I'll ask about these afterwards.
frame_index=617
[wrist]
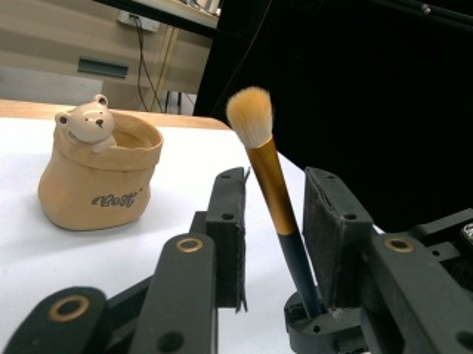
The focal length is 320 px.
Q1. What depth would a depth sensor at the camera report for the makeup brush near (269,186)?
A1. about 8.5 cm

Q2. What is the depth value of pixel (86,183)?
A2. about 23.0 cm

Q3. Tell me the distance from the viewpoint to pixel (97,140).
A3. about 21.5 cm

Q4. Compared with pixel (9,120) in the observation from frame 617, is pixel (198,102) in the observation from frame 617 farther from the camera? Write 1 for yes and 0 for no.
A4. 1

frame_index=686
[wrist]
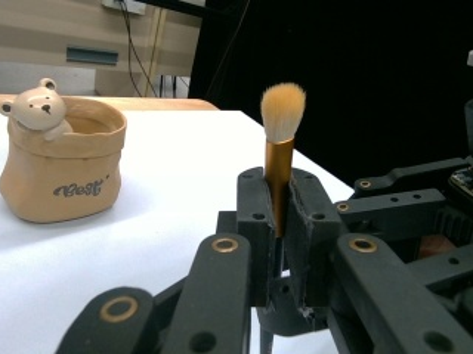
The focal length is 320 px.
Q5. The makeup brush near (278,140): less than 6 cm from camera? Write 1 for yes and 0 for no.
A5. 0

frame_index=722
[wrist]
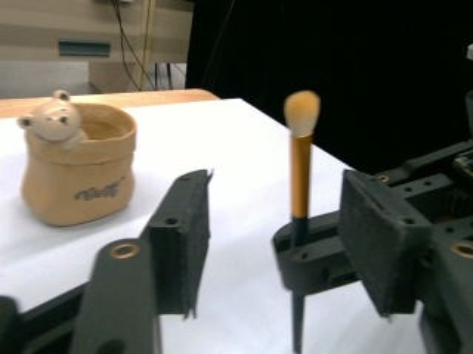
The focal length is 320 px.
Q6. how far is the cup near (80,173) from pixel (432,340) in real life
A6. about 23.0 cm

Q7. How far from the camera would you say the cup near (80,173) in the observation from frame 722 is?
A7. about 23.4 cm

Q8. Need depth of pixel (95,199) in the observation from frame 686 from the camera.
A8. about 25.2 cm

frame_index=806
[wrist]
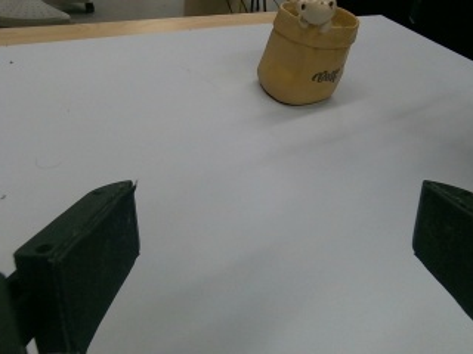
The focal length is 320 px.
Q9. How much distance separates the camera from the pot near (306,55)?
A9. about 28.0 cm

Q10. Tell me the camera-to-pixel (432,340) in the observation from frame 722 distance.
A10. about 6.9 cm

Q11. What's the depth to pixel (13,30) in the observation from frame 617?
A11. about 118.6 cm

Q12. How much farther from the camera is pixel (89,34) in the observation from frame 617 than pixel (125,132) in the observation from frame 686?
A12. 106.9 cm

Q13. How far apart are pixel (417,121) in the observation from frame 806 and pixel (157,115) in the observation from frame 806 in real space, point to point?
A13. about 26.2 cm

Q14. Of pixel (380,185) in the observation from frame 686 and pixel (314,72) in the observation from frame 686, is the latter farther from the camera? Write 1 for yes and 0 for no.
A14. 1

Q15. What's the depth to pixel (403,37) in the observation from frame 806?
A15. about 52.3 cm

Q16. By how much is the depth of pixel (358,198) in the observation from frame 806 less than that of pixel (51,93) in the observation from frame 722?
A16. 152.1 cm

